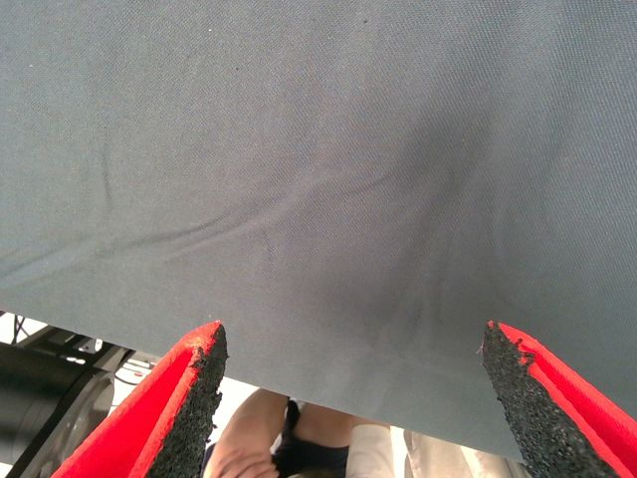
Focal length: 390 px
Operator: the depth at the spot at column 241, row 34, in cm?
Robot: Roughly 14.5 cm.
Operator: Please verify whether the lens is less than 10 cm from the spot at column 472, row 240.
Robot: No.
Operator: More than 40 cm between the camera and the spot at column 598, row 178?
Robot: No.
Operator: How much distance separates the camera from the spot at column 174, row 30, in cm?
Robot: Roughly 14.5 cm.
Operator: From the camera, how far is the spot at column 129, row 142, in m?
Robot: Roughly 0.164 m.
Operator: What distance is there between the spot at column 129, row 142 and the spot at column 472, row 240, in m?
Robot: Roughly 0.159 m.
